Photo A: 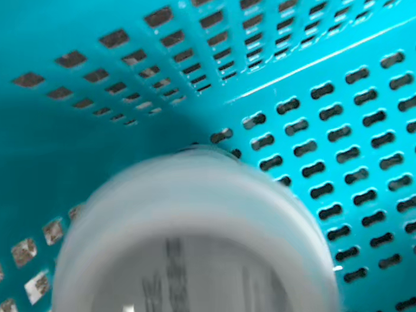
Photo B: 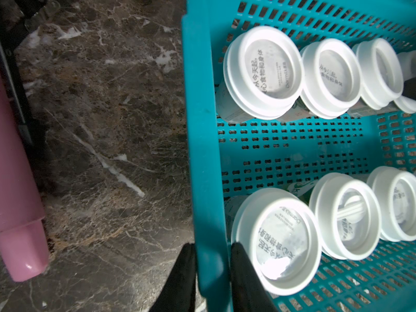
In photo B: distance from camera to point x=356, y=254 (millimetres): 139
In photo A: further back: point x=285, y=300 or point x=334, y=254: point x=334, y=254
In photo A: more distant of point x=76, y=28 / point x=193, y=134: point x=193, y=134
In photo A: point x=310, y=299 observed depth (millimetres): 87
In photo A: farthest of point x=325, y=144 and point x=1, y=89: point x=325, y=144
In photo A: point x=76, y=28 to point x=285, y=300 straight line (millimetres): 68
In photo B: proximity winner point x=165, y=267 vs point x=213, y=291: point x=213, y=291
